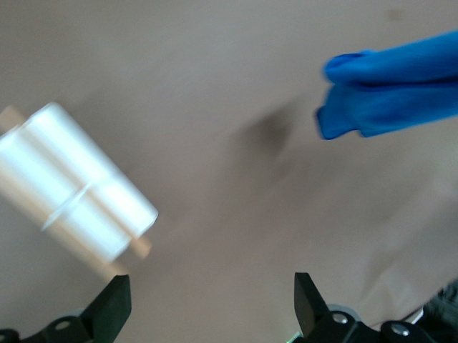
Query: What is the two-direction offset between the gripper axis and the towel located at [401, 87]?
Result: 0.205 meters right, then 0.148 meters up
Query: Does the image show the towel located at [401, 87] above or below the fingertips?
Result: above
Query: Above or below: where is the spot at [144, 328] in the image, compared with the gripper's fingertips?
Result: below
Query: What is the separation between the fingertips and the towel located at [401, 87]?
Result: approx. 0.301 meters
